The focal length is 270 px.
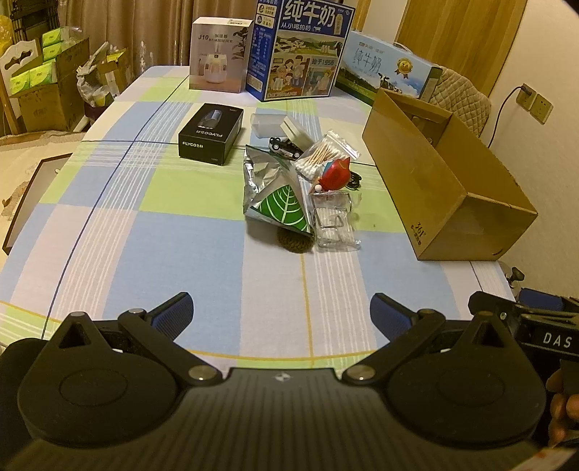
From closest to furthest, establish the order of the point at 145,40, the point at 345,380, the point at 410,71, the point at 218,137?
the point at 345,380
the point at 218,137
the point at 410,71
the point at 145,40

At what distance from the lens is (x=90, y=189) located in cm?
32.8

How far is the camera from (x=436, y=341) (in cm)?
7.6

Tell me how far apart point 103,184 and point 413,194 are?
0.47 metres

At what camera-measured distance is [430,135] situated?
546mm

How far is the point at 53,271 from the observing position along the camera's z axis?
234 millimetres

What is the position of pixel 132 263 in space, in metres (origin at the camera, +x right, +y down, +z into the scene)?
(-0.168, 0.038, 0.270)

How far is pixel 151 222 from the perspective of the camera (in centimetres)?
31.3

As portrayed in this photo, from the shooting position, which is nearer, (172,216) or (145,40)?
(172,216)

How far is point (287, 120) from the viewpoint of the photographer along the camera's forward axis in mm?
443

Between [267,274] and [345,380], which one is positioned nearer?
[345,380]

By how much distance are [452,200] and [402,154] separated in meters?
0.14

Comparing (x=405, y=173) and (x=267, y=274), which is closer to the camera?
(x=267, y=274)

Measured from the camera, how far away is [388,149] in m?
0.44

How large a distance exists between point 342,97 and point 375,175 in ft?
1.21

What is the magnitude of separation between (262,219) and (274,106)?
39.0 cm

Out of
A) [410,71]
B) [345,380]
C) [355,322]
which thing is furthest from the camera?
[410,71]

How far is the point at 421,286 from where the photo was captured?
32.3 centimetres

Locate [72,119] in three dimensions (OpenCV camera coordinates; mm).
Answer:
(-964, -510, 887)

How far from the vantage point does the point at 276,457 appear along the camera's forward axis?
3.6 centimetres

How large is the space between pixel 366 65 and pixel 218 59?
41.5 cm

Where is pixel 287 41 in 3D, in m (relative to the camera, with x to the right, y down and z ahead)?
(0.011, -0.410, 0.486)

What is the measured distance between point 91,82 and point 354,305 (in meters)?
1.29
